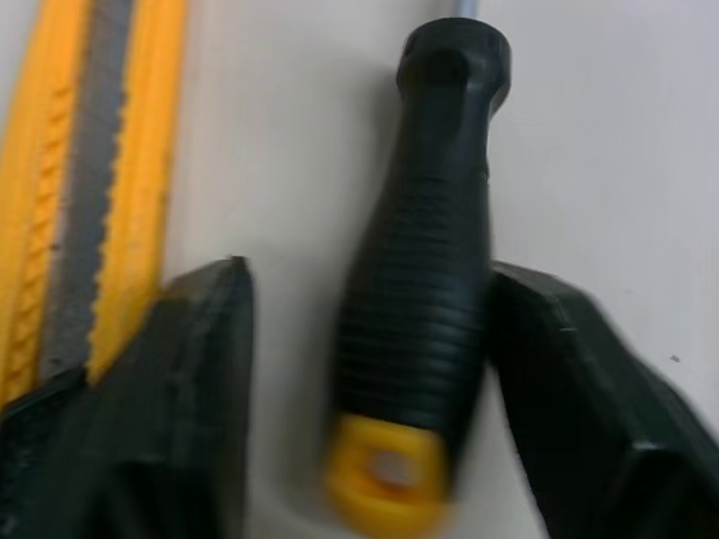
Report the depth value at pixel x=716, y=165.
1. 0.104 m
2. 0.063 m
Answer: 1.
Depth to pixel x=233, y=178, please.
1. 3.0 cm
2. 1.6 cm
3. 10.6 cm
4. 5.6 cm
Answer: 3.
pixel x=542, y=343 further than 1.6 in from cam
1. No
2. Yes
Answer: 2.
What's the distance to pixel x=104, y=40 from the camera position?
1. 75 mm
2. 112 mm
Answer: 2.
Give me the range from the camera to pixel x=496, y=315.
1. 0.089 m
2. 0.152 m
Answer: 1.
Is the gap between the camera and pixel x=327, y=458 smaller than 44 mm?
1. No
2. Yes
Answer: 1.
